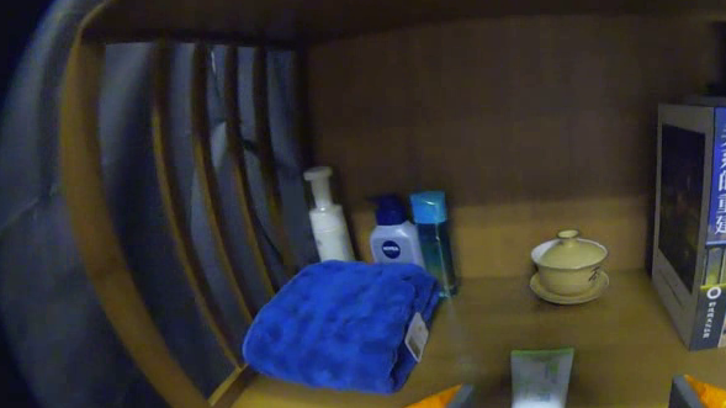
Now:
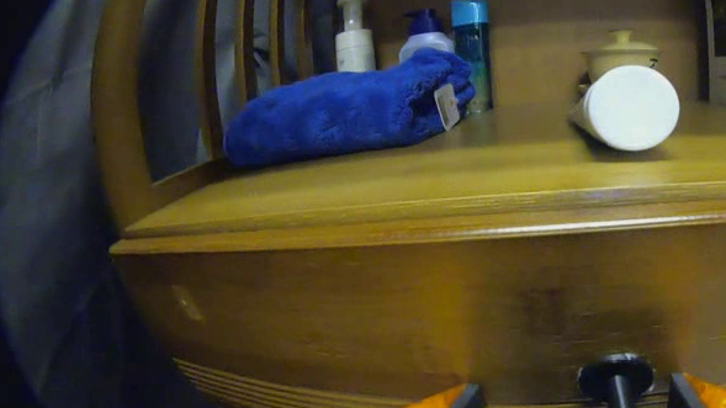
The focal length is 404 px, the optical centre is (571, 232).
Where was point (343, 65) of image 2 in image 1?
[323, 249]
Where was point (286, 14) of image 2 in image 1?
[258, 213]
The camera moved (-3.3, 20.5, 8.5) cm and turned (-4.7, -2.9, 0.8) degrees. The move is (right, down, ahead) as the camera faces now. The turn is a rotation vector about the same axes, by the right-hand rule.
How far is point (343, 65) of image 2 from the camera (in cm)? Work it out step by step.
In image 1: (323, 249)
Lens distortion: too large to triangulate
Depth by eye ≈ 37.7 cm
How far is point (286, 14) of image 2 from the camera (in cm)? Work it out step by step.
In image 1: (258, 213)
Lens distortion: too large to triangulate
Depth by eye ≈ 26.9 cm
